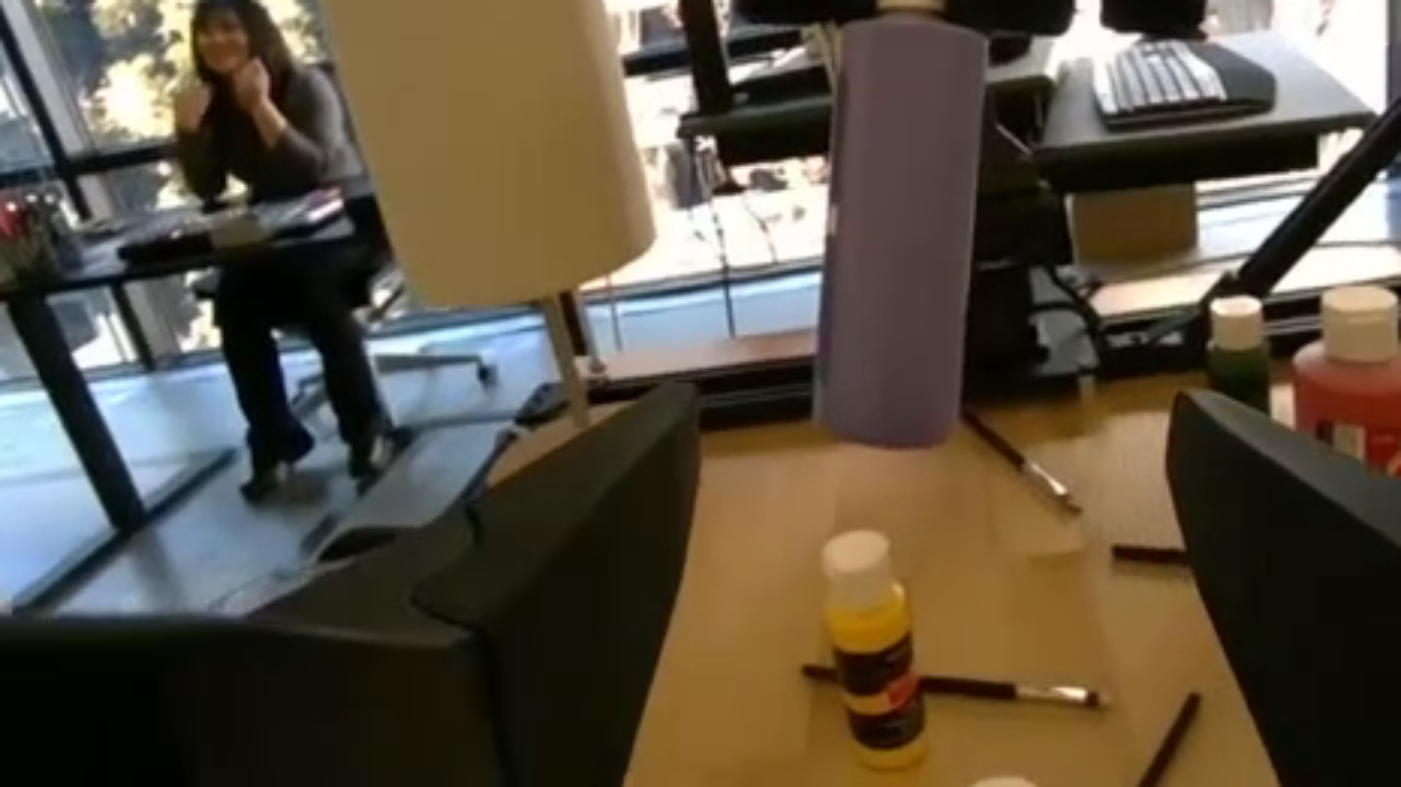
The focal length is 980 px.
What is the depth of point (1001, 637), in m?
0.470
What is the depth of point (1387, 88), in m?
3.296
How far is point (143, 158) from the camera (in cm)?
342.2
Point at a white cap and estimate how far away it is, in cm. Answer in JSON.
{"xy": [854, 556], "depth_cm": 39.0}
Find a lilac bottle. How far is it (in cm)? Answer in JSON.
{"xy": [908, 113], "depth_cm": 31.0}
